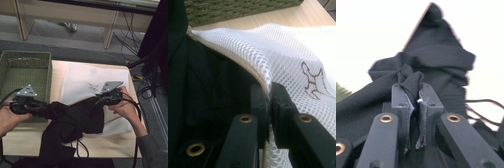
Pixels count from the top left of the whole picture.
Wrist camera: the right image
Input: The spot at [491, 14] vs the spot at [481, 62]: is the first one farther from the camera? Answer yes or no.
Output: Yes
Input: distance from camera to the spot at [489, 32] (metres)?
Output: 0.397
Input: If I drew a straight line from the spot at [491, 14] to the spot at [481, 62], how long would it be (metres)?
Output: 0.172
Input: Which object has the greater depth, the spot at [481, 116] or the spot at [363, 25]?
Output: spot at [363, 25]
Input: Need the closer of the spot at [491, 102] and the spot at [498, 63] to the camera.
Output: spot at [491, 102]
